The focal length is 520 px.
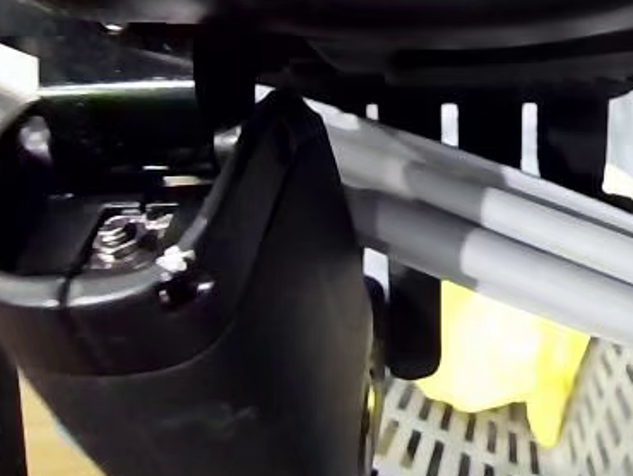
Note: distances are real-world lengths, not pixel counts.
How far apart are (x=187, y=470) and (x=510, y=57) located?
0.064 m

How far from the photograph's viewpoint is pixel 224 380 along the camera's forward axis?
0.058 meters

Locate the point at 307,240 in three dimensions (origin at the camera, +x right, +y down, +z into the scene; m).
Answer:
(-0.001, 0.000, 0.066)

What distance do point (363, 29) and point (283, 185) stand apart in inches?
0.78

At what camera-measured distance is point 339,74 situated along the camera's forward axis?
70mm

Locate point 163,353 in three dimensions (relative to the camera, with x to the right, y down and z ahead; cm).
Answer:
(-1.4, 1.1, 5.3)

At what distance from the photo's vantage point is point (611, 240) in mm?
73

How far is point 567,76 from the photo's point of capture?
0.207 feet

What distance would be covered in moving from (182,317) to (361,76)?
0.040 meters

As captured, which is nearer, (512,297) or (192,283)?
(192,283)

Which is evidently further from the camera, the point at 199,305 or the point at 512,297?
the point at 512,297

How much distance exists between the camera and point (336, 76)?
71mm

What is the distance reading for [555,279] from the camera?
2.96 inches

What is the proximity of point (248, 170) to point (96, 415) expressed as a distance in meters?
0.030

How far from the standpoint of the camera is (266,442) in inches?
2.67

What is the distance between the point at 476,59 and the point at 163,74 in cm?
3.7

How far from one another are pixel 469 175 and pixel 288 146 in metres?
0.033

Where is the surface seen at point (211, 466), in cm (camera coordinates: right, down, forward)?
(-1.2, 2.7, 6.8)

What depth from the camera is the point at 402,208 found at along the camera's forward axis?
0.268 feet

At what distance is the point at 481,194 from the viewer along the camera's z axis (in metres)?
0.079
